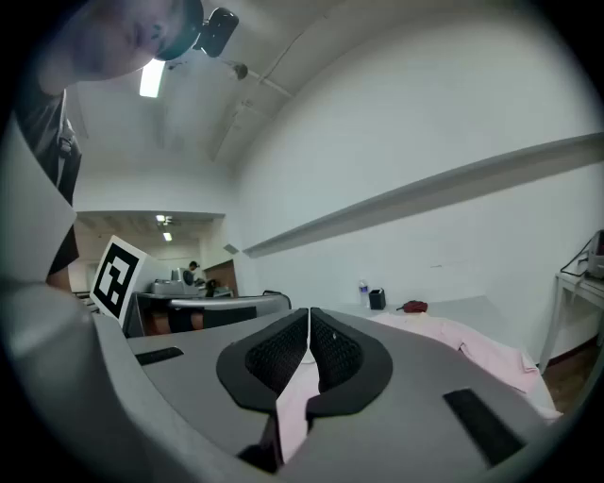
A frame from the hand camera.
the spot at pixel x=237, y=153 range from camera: 2.04 m.
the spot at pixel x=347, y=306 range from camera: 1.05 m.
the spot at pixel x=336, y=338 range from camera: 0.08 m.
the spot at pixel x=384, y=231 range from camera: 0.89 m.
